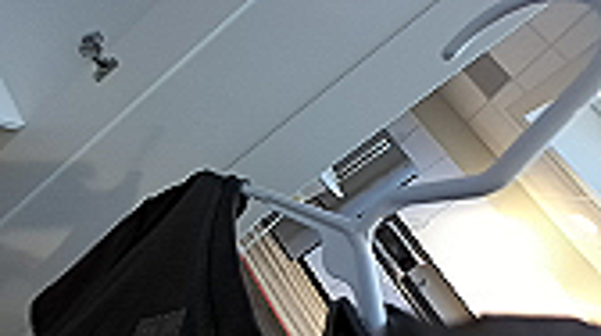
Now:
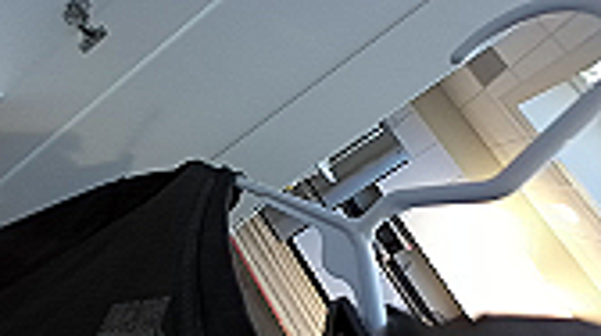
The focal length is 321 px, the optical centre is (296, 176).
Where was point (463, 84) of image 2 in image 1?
[467, 95]
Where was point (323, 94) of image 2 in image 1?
[318, 112]
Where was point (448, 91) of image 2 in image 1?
[453, 103]
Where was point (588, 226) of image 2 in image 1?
out of view
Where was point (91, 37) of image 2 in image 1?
[104, 68]
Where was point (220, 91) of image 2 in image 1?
[222, 112]
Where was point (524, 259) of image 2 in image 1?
[542, 272]
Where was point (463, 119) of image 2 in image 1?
[470, 132]
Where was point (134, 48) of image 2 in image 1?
[142, 76]
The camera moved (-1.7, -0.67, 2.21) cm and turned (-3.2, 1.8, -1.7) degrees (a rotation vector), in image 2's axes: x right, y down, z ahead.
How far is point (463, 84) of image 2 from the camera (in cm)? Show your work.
Same point in image 1: (467, 95)
Lens distortion: small
Without the rotation = (467, 95) rotated by (3.2, -1.8, 1.7) degrees = (459, 82)
Shift in x = 459 − 463 = -4 px, too small to triangulate
Depth ≈ 332.5 cm
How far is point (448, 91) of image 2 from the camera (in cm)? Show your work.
Same point in image 1: (453, 103)
Lens distortion: small
Without the rotation = (453, 103) rotated by (3.2, -1.8, 1.7) degrees = (445, 90)
Shift in x = 445 − 448 = -3 px, too small to triangulate
Depth ≈ 361.3 cm
